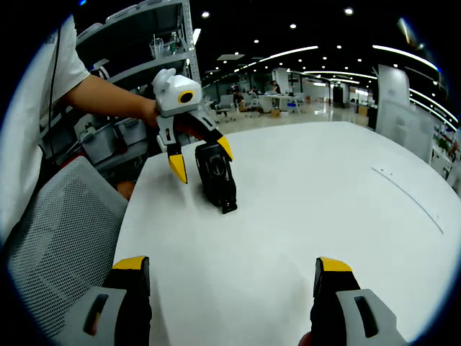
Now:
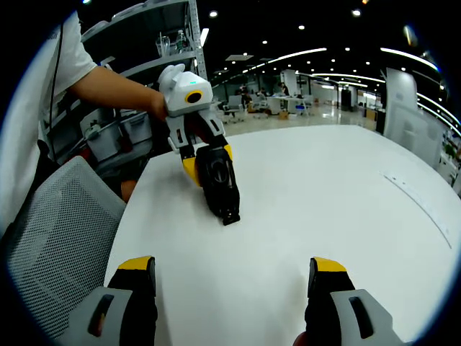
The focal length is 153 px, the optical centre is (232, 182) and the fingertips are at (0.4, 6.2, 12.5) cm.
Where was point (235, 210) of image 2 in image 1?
[232, 200]
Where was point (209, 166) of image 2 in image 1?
[208, 162]
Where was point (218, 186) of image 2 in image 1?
[216, 178]
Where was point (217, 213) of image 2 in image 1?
[216, 203]
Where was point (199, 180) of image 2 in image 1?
[200, 174]
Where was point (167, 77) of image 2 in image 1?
[160, 80]
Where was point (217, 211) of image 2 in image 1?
[216, 201]
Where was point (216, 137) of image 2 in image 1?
[211, 132]
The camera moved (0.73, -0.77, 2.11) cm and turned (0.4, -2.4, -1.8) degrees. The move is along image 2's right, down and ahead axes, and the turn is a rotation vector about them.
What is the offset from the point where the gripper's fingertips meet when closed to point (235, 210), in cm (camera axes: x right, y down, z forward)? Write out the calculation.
Match in image 1: (232, 200)
Lens distortion: small
With the camera's turn undone = (232, 200) rotated by (-0.4, 2.4, 1.8) degrees = (238, 201)
Shift in y = 201 − 210 = -9 px, too small to triangulate
Estimated depth ≈ 20.8 cm
Right of the camera = (x − centre x) × depth ÷ focal length = (235 − 232) × 20.8 ÷ 153 = 0.4 cm
Down from the camera = (y − centre y) × depth ÷ focal length = (210 − 182) × 20.8 ÷ 153 = 3.8 cm
From the fingertips = (right, down, depth) − fingertips = (0.4, 3.8, 20.8) − (0.4, 6.2, 12.5) = (0.0, -2.4, 8.3) cm
Between the fingers? no
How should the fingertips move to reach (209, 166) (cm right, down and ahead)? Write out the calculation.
Match in image 1: (208, 162)
Lens distortion: small
With the camera's turn undone = (208, 162) rotated by (-0.4, 2.4, 1.8) degrees = (215, 163)
Shift in x = 215 − 209 = 6 px, too small to triangulate
Estimated depth ≈ 20.3 cm
Right of the camera = (x − centre x) × depth ÷ focal length = (209 − 232) × 20.3 ÷ 153 = -3.1 cm
Down from the camera = (y − centre y) × depth ÷ focal length = (166 − 182) × 20.3 ÷ 153 = -2.1 cm
From the fingertips = (right, down, depth) − fingertips = (-3.1, -2.1, 20.3) − (0.4, 6.2, 12.5) = (-3.5, -8.3, 7.8) cm
Between the fingers? no
